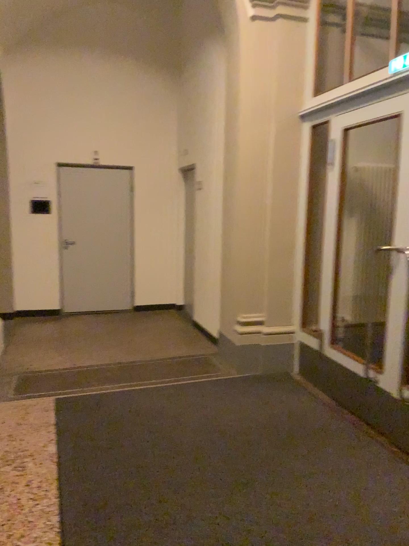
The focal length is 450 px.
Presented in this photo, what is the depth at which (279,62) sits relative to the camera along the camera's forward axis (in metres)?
3.86

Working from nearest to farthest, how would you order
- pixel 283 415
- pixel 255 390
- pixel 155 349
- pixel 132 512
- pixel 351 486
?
pixel 132 512 → pixel 351 486 → pixel 283 415 → pixel 255 390 → pixel 155 349

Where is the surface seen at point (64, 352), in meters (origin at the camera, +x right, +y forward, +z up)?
(-1.42, 4.61, -0.86)

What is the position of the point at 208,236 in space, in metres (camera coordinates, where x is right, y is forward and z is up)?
(0.05, 4.68, 0.31)

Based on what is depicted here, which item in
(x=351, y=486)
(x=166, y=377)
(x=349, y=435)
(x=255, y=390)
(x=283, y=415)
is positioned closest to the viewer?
(x=351, y=486)

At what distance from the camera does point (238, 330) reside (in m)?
4.03

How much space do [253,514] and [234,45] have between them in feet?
12.4

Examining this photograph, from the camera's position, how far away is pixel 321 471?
2559 millimetres

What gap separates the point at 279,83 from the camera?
3.88 m

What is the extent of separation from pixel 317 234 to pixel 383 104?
54.9 inches

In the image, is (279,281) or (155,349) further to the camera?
(155,349)

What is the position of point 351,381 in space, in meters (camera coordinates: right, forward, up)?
(1.08, 3.31, -0.84)

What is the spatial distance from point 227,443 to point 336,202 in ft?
7.16

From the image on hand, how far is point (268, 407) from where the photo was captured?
3363mm

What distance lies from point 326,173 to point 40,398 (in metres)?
2.99

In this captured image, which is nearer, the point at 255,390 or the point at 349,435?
the point at 349,435

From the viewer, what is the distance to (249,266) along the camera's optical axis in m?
4.04

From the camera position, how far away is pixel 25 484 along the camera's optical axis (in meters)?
2.39

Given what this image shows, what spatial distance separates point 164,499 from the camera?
227cm

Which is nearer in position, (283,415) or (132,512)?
(132,512)

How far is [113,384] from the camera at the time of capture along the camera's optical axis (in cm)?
373

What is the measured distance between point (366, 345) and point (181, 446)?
1.98 m

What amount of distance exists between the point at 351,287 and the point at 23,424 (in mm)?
3008
